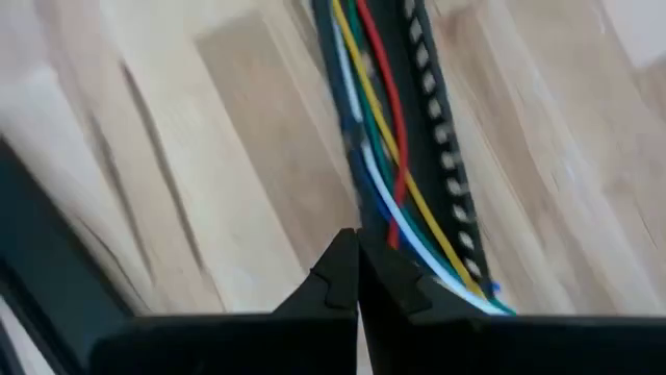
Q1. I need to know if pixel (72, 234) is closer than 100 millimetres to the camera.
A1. No

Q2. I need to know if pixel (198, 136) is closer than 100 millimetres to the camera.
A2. No

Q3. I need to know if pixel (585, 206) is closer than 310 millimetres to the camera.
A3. Yes

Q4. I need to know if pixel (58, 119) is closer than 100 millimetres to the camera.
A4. No

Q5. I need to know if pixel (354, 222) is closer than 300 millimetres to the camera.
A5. Yes

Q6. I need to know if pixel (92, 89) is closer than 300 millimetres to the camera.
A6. Yes

